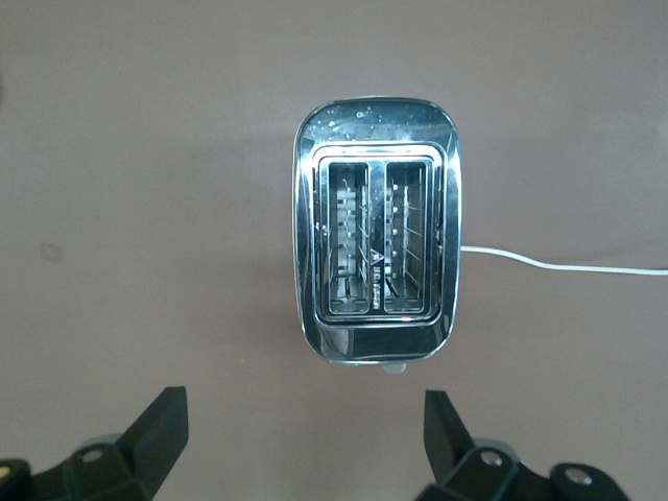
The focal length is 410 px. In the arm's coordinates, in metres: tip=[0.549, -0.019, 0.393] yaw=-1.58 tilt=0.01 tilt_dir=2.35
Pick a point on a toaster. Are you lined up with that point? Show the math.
Toaster: pixel (376, 256)
Where the gripper would land: (324, 287)
Error right in the image ≈ 0.049 m
Error up in the image ≈ 0.028 m
Image right, in the arm's axes = (cos(yaw), sin(yaw)) = (cos(-1.58), sin(-1.58)) = (-0.009, -1.000)
Image up, in the arm's axes = (-sin(yaw), cos(yaw)) = (1.000, -0.009)
Move = error right · image right + error up · image up = 0.049 · (-0.009, -1.000) + 0.028 · (1.000, -0.009) = (0.028, -0.049) m
New position = tip + move = (0.549, -0.019) + (0.028, -0.049) = (0.577, -0.068) m
Distance to move = √(0.028² + (-0.049)²) = 0.056 m
Lined up (within 0.02 m)? 0.056 ≥ 0.02, so no
